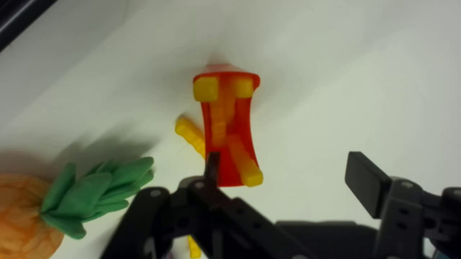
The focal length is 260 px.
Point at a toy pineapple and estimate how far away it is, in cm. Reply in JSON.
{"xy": [45, 210], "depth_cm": 18.8}
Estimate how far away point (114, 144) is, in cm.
22.5
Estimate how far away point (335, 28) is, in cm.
20.7
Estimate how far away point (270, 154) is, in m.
0.247
